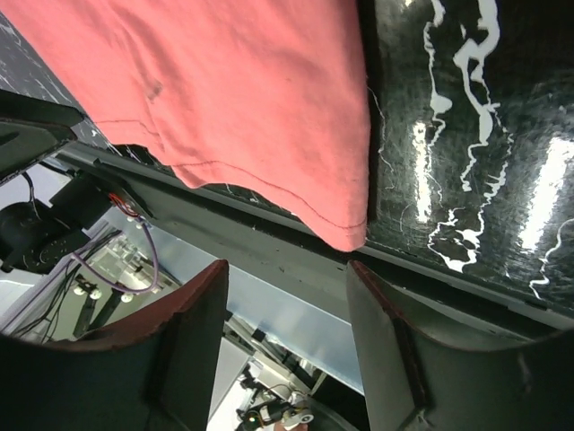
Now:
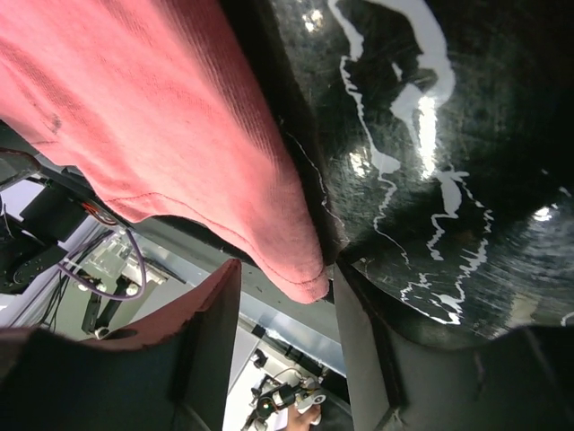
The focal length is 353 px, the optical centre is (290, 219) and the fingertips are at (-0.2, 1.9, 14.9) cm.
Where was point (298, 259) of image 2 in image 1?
[352, 200]
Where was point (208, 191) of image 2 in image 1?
[276, 150]
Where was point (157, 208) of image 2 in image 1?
[214, 176]
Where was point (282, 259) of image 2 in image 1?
[337, 202]
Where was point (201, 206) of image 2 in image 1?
[262, 167]
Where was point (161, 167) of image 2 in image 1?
[236, 131]
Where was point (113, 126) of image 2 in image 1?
[203, 94]
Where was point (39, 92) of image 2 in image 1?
[151, 63]
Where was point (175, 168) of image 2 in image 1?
[250, 130]
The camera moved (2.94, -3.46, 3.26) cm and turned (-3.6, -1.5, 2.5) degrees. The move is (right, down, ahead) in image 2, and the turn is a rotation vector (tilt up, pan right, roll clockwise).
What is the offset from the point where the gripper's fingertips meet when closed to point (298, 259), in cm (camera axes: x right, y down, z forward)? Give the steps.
Same point in image 1: (352, 200)
Lens distortion: small
Corrected for the turn = (352, 200) rotated by (3.6, 1.5, -2.5) degrees = (361, 175)
Shift in y = 175 - 259 = -84 px
Pixels from centre = 175 - 219 = -44 px
Depth = (focal length · move down - pixels from centre · move ahead) / shift = (353 · (-3.46) - (-44) · 3.26) / (-84) = (-1221.38 - (-143.44)) / (-84) = -1077.94 / (-84) = 12.8 cm
Right of the camera = (x - centre x) · depth / focal length = (298 - 290) · 12.8 / 353 = 0.3 cm
Down from the camera = (y - centre y) · depth / focal length = (259 - 219) · 12.8 / 353 = 1.5 cm
From the fingertips = (right, down, depth) - fingertips = (0.3, 1.5, 12.8) - (-0.2, 1.9, 14.9) = (0.5, -0.4, -2.1) cm
If I closed now, would that point be between the fingertips? no
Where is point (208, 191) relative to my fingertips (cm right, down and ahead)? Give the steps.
Same point in image 1: (276, 150)
Lens distortion: small
Corrected for the turn = (276, 150) rotated by (3.6, 1.5, -2.5) degrees = (282, 127)
Shift in x = 282 - 208 = 74 px
Pixels from centre = 282 - 290 = -8 px
Depth = (focal length · move right - pixels from centre · move ahead) / shift = (353 · 2.94 - (-8) · 3.26) / 74 = (1037.82 - (-26.08)) / 74 = 1063.9 / 74 = 14.4 cm
Right of the camera = (x - centre x) · depth / focal length = (208 - 290) · 14.4 / 353 = -3.3 cm
Down from the camera = (y - centre y) · depth / focal length = (191 - 219) · 14.4 / 353 = -1.1 cm
From the fingertips = (right, down, depth) - fingertips = (-3.3, -1.1, 14.4) - (-0.2, 1.9, 14.9) = (-3.1, -3.0, -0.5) cm
If I closed now, would that point be between the fingertips? no
